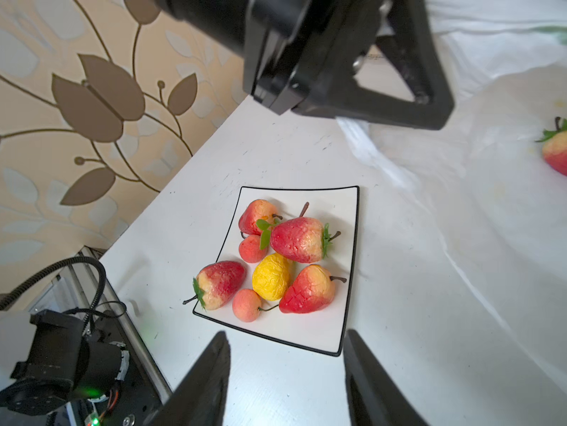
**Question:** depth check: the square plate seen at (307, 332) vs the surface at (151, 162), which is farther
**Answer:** Between the square plate seen at (307, 332) and the surface at (151, 162), the one lying at greater depth is the surface at (151, 162).

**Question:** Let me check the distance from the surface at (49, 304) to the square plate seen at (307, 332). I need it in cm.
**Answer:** The surface at (49, 304) and the square plate seen at (307, 332) sit about 55.2 centimetres from each other.

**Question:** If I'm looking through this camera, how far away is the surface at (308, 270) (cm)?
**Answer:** Looking through the camera, the surface at (308, 270) is about 28.3 centimetres away.

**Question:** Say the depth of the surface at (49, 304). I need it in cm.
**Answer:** The camera is separated from the surface at (49, 304) by 49.9 centimetres.

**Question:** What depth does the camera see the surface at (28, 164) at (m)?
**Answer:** The estimated depth of the surface at (28, 164) from the camera is 0.443 metres.

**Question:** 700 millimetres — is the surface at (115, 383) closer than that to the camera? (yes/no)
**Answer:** yes

